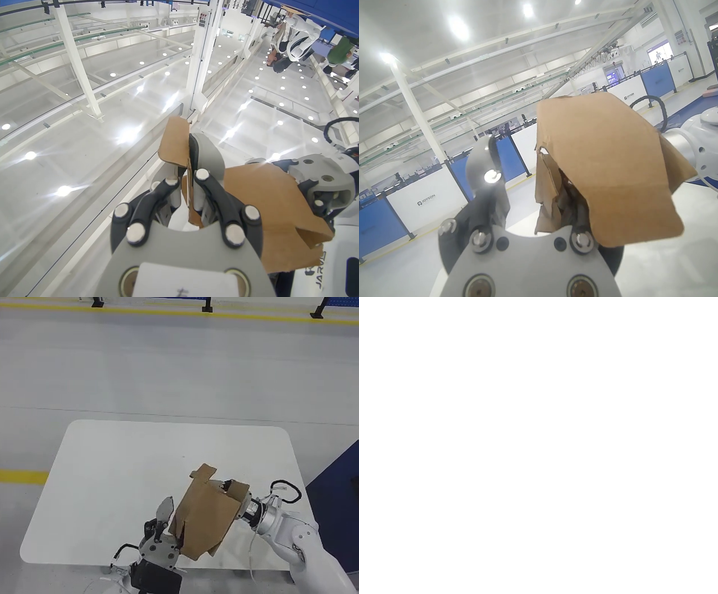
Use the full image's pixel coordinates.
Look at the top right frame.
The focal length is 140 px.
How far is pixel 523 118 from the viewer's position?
5520mm

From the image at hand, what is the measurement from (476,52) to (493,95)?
1.77 meters

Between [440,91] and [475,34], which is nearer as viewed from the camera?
[475,34]

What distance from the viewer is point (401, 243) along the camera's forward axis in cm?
274.9

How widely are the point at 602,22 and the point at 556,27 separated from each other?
1717mm

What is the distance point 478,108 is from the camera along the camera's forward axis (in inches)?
218.61

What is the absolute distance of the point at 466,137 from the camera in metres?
5.39

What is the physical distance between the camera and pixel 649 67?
395.3 centimetres

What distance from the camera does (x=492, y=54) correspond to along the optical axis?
4209 mm

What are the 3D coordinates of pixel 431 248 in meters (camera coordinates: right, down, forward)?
(-1.857, 1.728, 2.145)

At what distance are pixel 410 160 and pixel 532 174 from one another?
16.070 feet

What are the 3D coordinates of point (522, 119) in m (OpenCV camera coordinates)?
(-0.666, -1.198, 5.643)

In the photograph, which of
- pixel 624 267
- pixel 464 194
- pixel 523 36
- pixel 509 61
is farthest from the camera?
pixel 509 61

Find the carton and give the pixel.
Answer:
(606, 169)

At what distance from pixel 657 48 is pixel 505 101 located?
20.018 ft

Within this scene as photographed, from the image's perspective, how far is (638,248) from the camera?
0.34 metres

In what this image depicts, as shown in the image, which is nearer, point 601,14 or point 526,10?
point 526,10

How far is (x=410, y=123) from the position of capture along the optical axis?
4683 millimetres
